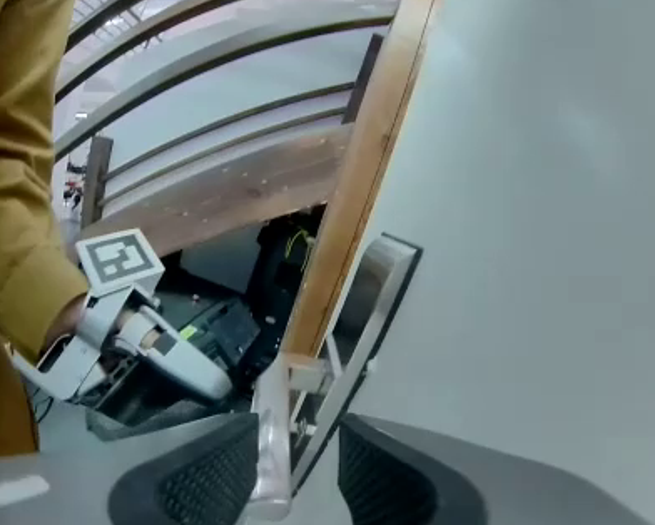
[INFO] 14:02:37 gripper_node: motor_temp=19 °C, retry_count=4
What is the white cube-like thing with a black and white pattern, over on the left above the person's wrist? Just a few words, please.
A fiducial marker cube
Are the camera and point (x=156, y=114) separated by more than 400 cm? Return JSON.
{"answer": false}
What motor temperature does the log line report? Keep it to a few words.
19 °C
between point (x=488, y=447) and the point at (x=268, y=453) which is further from camera
Return JSON.
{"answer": "point at (x=268, y=453)"}
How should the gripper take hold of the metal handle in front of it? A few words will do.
Close both fingers around it gently
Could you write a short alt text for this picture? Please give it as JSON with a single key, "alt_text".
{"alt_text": "Wrist-camera view of dark gripper fingers in front of a metal handle, with a wooden frame and a person's arm in a mustard sleeve to the left."}
Point (x=398, y=291): more than 40 cm from the lens or not? Return JSON.
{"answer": false}
Find the distance between point (x=304, y=494) and the camera. I need it in centimeters. Return JSON.
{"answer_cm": 17.4}
